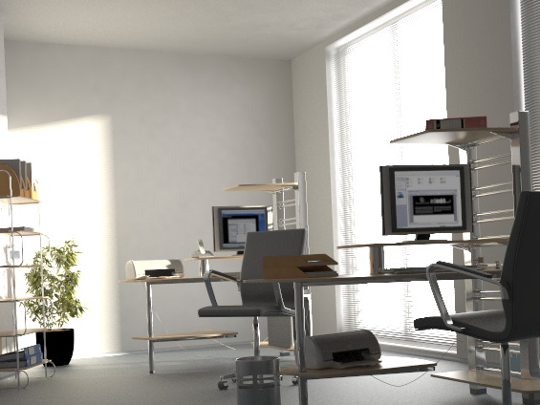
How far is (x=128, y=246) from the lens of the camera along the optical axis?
329 inches

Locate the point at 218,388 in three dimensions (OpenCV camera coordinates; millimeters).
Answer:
(-343, 1234, 5578)

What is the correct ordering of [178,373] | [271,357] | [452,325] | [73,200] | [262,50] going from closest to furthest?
[452,325], [271,357], [178,373], [73,200], [262,50]

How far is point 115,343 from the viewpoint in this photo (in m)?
8.21

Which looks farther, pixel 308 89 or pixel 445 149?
pixel 308 89

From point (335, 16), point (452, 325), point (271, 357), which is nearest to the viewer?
point (452, 325)

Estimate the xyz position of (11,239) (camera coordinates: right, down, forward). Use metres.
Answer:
(-1.84, 0.27, 6.16)

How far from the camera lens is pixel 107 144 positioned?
8.35 m

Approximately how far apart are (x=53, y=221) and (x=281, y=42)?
2.80m

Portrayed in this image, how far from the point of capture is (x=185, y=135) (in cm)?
867

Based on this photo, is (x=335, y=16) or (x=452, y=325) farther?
(x=335, y=16)

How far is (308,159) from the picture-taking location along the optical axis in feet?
29.0

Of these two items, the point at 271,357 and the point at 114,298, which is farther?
the point at 114,298

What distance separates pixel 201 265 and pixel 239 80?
2.74 meters

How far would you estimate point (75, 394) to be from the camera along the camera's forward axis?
5591 mm

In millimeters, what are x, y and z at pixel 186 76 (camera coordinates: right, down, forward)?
(-835, -1263, 8729)

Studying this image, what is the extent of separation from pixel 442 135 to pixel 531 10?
69.6 inches

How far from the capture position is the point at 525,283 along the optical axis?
3.30 m

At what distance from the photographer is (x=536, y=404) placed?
4381 millimetres

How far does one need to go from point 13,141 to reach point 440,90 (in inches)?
155

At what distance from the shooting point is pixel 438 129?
174 inches

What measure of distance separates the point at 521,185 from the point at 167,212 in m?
4.71

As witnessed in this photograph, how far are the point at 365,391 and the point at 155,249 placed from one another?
12.4 ft
